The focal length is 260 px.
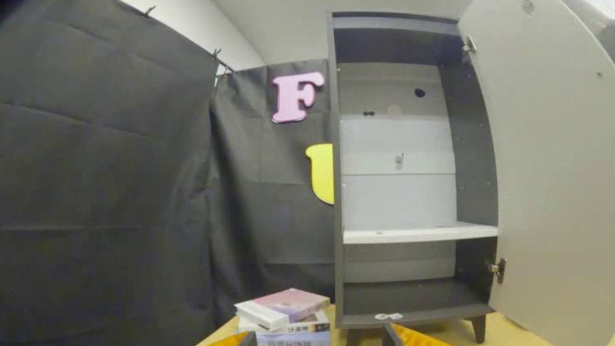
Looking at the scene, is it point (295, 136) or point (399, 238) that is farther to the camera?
point (295, 136)

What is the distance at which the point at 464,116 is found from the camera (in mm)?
628

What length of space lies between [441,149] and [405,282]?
1.603 ft

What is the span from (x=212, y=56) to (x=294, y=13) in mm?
1359

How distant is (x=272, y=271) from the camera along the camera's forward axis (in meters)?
1.05

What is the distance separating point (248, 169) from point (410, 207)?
29.92 inches

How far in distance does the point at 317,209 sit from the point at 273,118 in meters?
0.58

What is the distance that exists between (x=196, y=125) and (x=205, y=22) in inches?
52.54

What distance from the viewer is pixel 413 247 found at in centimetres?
69.0

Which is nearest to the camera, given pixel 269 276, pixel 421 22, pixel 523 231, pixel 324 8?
pixel 523 231

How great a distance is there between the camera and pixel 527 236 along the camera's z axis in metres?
0.32

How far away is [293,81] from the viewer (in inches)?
53.07

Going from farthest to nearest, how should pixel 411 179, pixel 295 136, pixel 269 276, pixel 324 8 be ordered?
pixel 324 8 > pixel 295 136 > pixel 269 276 > pixel 411 179

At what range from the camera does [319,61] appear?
1.37 meters

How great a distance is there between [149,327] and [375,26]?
133.5 cm

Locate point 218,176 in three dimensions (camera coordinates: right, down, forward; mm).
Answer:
(-433, 15, 1211)

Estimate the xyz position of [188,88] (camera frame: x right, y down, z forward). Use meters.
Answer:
(-0.601, -0.501, 1.161)

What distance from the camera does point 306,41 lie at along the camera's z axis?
2705 millimetres

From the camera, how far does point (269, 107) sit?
1.33 metres

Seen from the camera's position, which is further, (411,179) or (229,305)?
(229,305)

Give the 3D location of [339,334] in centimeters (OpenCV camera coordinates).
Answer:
(8.8, 51.1, 58.9)

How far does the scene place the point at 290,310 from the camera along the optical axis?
58.9cm

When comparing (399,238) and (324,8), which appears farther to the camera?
(324,8)
